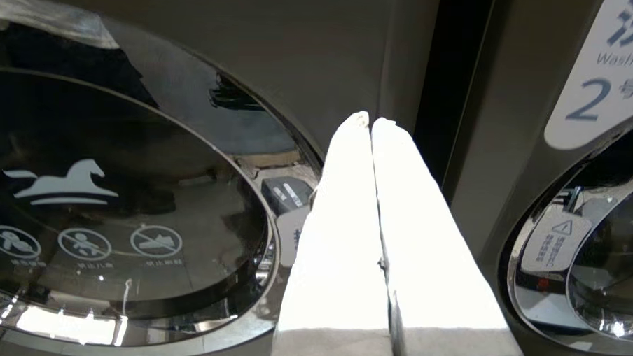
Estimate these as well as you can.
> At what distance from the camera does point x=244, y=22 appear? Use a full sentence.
Along the camera's viewing axis, point x=244, y=22 is 304 mm out.
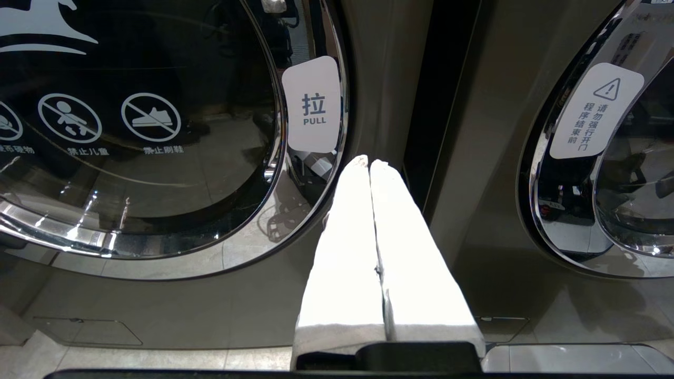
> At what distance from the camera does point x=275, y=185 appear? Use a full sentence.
Along the camera's viewing axis, point x=275, y=185 is 387 mm out.
